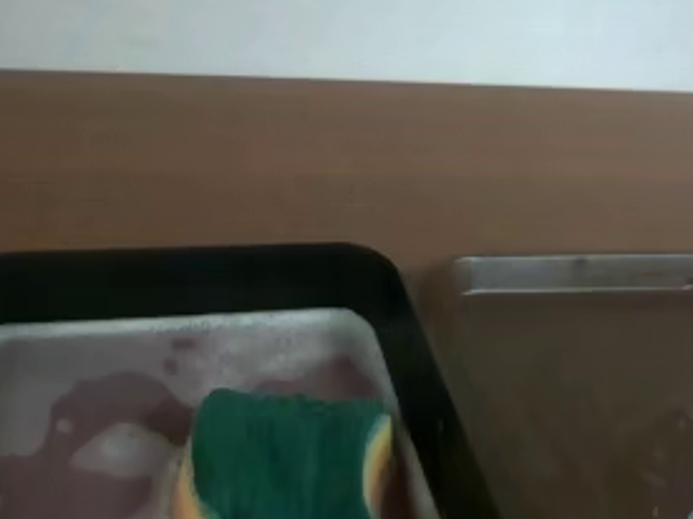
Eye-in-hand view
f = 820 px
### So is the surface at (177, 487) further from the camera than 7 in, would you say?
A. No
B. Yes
B

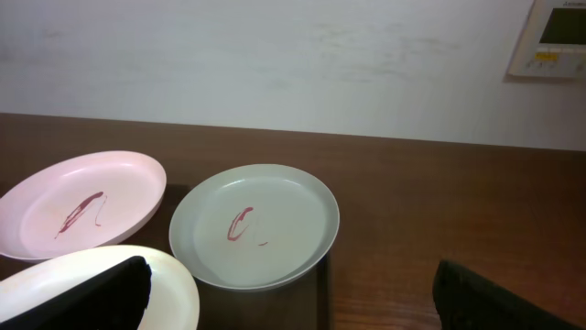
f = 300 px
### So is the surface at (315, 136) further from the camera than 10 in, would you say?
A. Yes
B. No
A

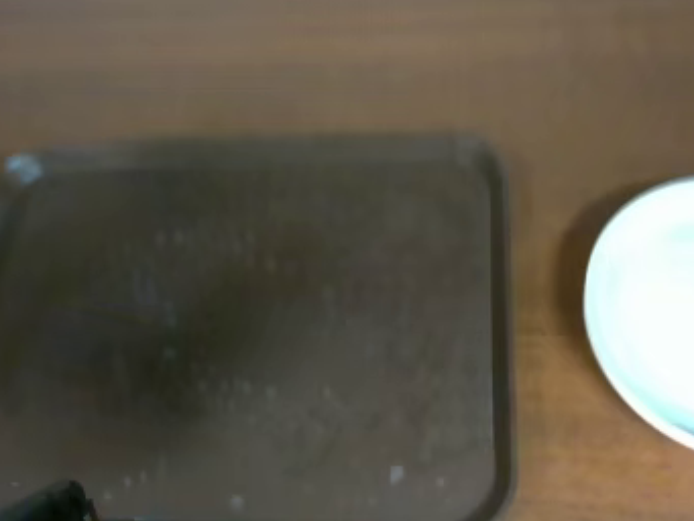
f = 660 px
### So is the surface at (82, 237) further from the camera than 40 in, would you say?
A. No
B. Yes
A

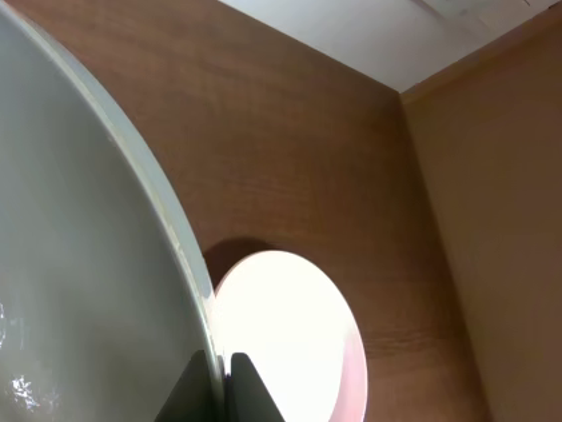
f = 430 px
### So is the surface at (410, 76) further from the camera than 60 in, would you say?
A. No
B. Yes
A

